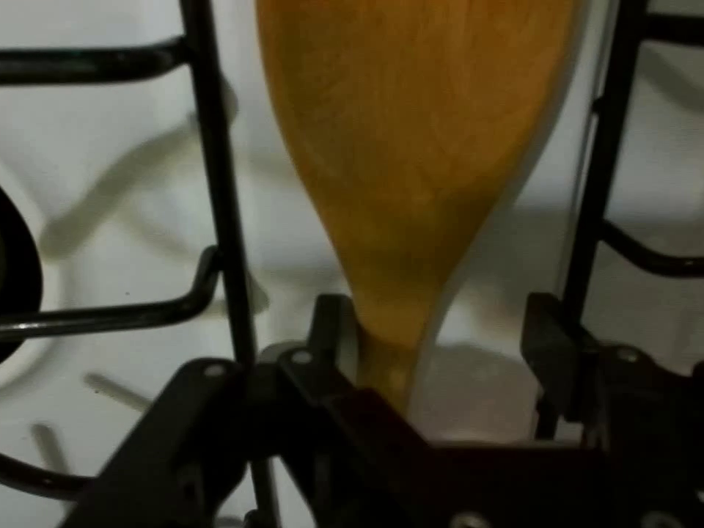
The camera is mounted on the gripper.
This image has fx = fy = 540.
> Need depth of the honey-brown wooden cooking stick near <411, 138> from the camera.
0.146 m.
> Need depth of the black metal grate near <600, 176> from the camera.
0.158 m.
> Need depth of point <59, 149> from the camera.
0.154 m.
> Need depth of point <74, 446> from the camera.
0.207 m.
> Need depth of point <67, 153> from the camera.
0.155 m.
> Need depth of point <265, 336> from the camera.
0.170 m.
